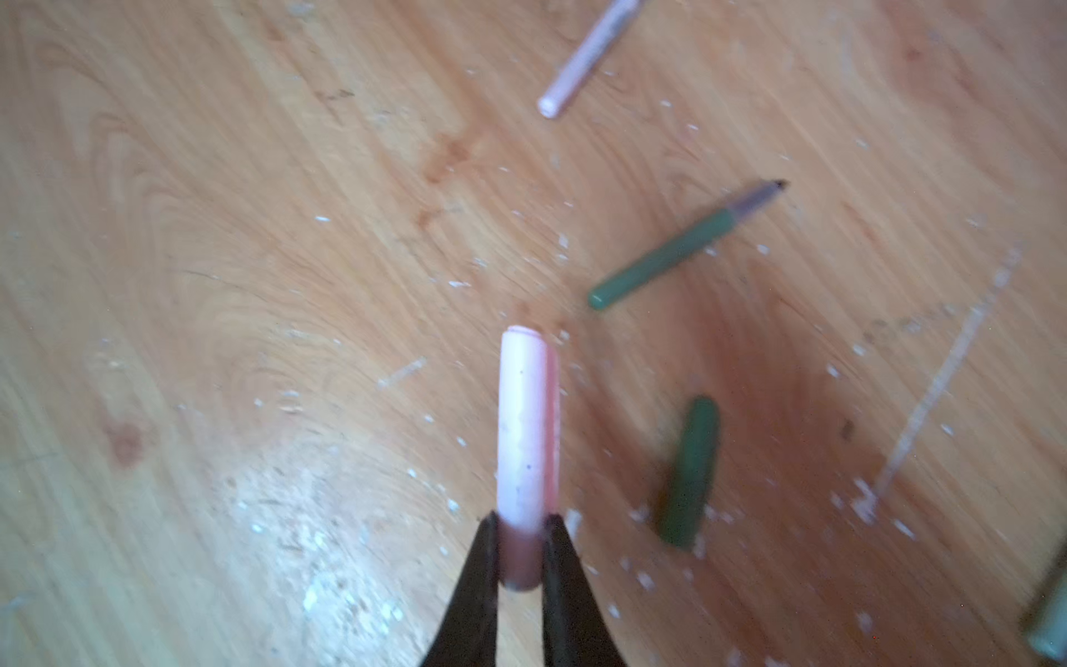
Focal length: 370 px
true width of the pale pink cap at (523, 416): 1.6 centimeters
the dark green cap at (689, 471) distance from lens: 15.5 centimeters
